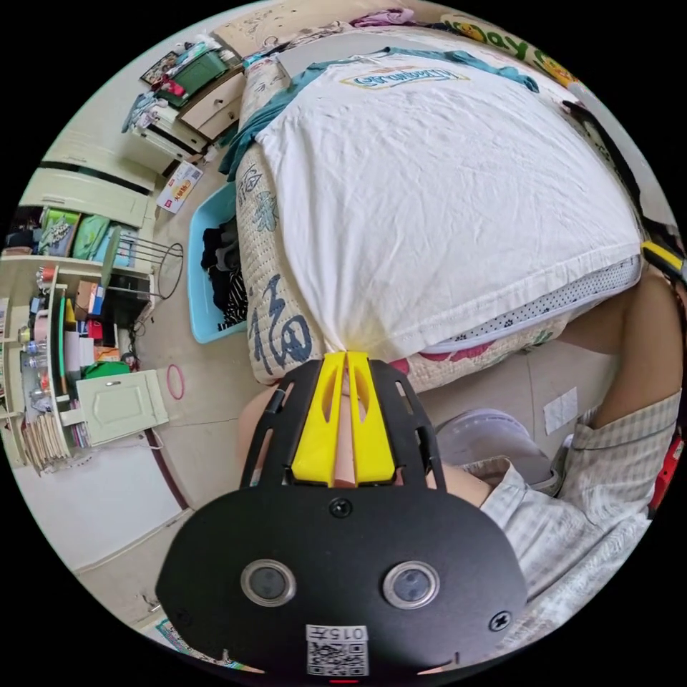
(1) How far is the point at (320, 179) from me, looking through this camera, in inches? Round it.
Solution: 7
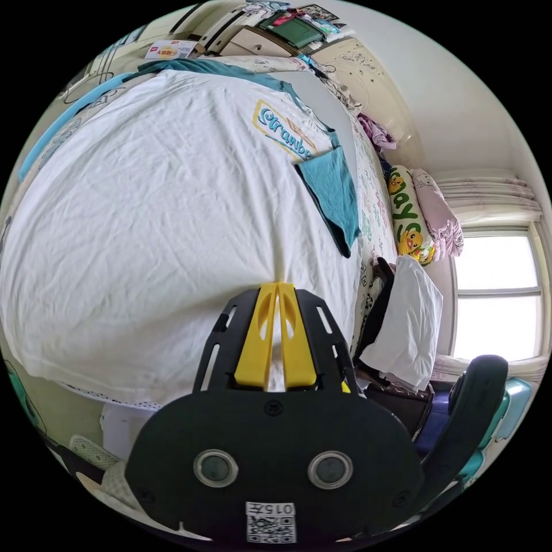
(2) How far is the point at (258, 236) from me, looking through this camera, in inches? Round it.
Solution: 7
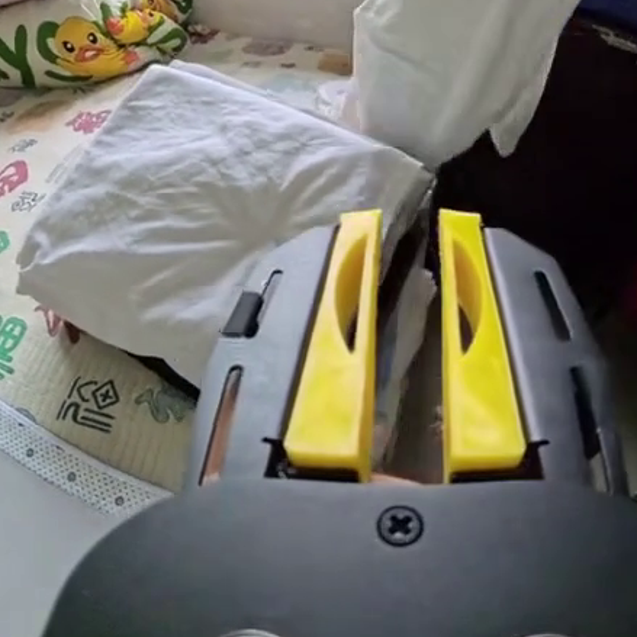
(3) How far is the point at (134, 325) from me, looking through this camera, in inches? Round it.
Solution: 16
